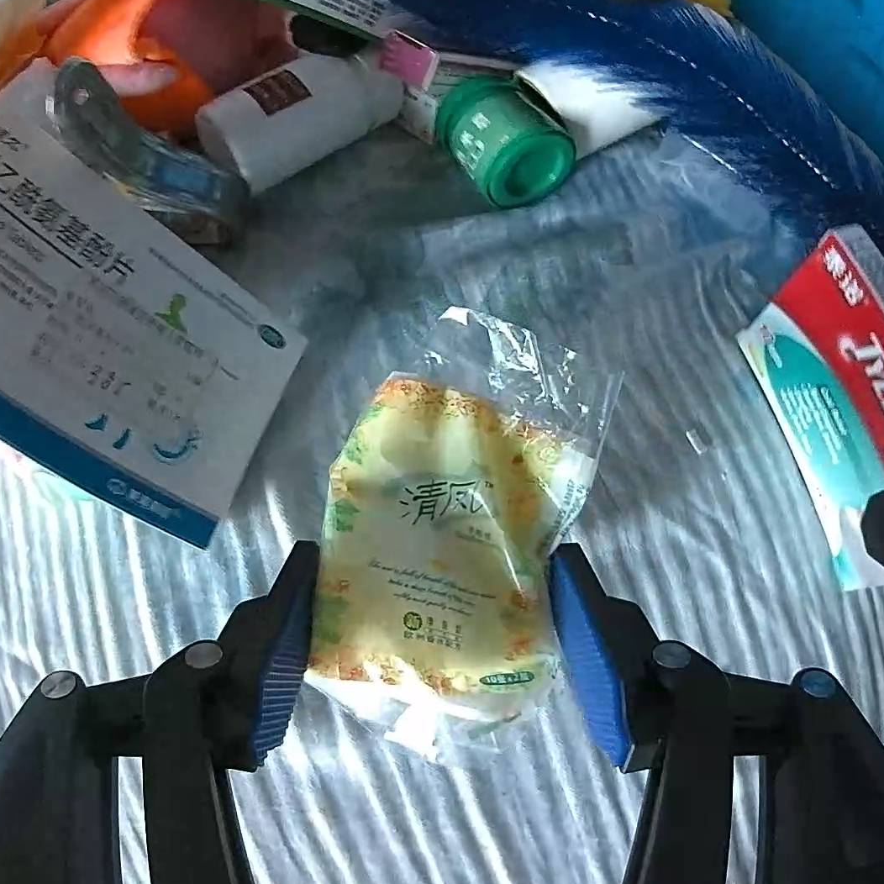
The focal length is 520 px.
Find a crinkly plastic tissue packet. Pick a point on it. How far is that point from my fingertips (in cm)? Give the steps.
Where the fingertips would meet: pixel (437, 554), depth ~ 13.1 cm
Crinkly plastic tissue packet: pixel (439, 543), depth ~ 9.6 cm
Ahead = object depth - fingertip depth = 9.6 - 13.1 = -3.5 cm
Right of the fingertips ~ 0.0 cm
Down from the fingertips ~ -1.1 cm
Distance = sqrt(ahead**2 + right**2 + down**2) = sqrt((-3.5)**2 + 0.0**2 + (-1.1)**2) = 3.7 cm
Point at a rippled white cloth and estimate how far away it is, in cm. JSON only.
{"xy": [28, 644], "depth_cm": 17.1}
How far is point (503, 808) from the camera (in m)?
0.160
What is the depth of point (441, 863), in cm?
15.0
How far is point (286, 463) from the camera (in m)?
0.209
